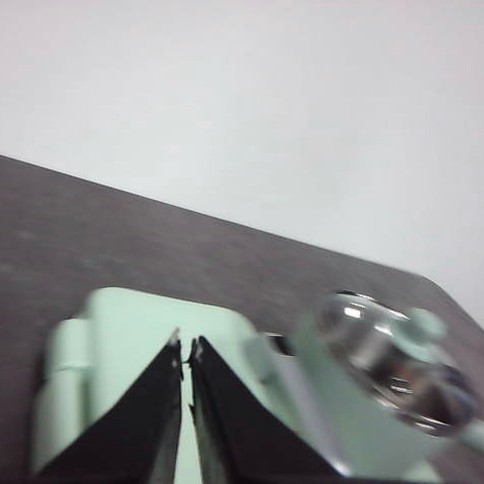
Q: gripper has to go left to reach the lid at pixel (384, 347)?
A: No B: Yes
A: A
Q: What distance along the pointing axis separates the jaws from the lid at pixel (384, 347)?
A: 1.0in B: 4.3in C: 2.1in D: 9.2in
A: D
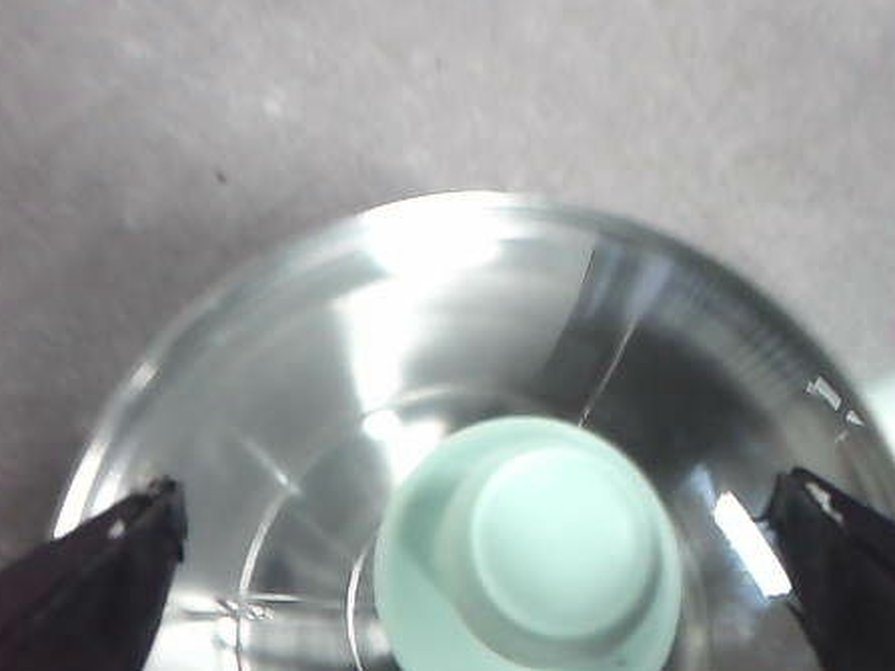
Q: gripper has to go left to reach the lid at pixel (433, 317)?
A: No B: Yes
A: B
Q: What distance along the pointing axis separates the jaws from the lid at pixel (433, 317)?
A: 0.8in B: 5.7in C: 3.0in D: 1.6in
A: C
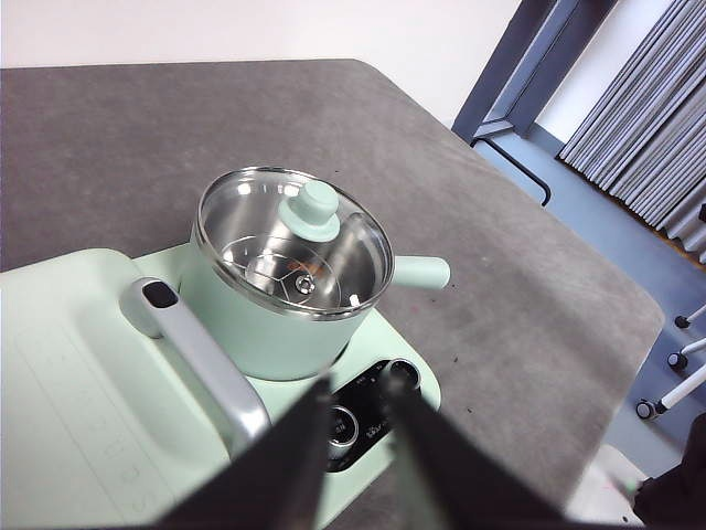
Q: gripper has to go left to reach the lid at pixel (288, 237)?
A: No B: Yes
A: B
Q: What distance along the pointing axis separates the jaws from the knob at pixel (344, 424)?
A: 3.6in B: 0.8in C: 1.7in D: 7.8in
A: D
